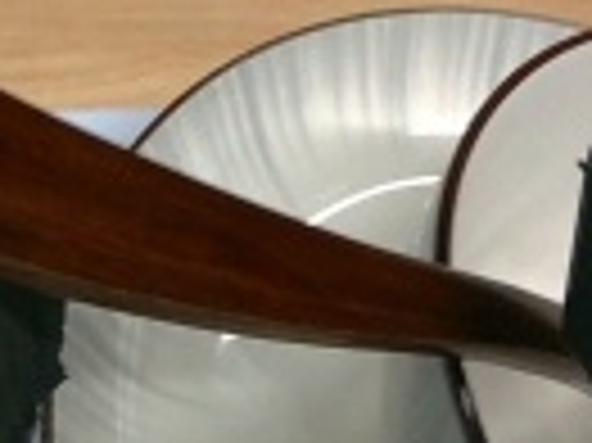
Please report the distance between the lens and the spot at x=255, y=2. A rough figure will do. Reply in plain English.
27 cm or so.
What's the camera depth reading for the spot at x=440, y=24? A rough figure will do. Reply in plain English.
20 cm or so.
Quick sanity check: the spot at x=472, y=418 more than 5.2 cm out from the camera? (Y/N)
Y
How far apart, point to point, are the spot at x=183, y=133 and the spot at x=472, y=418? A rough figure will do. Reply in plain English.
About 9 cm apart.
